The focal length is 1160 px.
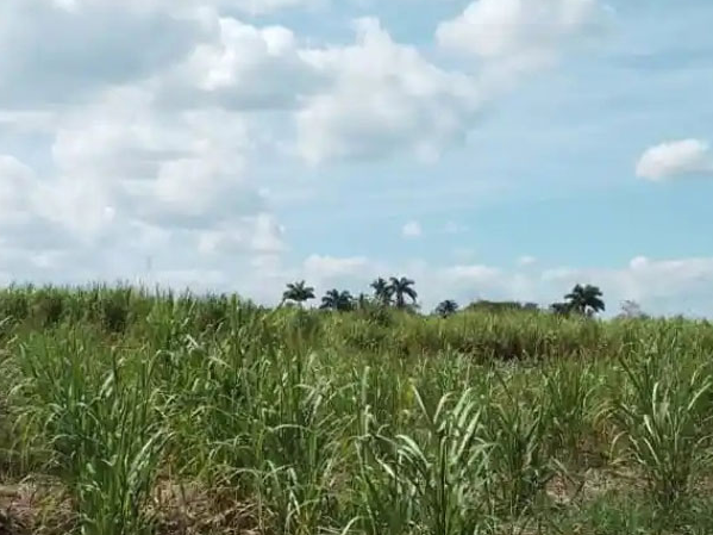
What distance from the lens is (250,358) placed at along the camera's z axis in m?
5.38

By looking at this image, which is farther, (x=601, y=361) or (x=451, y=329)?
(x=451, y=329)

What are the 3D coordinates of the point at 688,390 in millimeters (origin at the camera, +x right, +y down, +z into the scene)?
(1546, 573, 5463)

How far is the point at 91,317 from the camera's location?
34.3 ft

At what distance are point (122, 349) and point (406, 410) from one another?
7.48 ft

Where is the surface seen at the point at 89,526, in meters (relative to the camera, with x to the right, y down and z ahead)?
(-0.86, 0.83, 3.67)

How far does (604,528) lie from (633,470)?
1.29m

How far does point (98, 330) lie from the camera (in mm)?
8295

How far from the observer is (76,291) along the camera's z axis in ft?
36.5

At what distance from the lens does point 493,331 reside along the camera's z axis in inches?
512

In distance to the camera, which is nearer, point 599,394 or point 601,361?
point 599,394

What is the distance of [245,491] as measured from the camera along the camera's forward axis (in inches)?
186

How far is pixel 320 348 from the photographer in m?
7.32

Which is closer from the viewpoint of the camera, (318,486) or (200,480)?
(318,486)

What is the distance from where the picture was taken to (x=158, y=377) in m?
5.53

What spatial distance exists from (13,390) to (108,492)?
1.98 m

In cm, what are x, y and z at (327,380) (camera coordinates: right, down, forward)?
(-13, 50, 508)

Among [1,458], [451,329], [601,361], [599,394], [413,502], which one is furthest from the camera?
[451,329]

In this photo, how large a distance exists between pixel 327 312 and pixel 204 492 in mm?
7903

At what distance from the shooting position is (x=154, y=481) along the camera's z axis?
177 inches

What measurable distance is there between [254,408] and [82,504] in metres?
1.06

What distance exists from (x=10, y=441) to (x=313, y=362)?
1520mm

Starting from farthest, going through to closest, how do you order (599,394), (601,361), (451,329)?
(451,329) → (601,361) → (599,394)
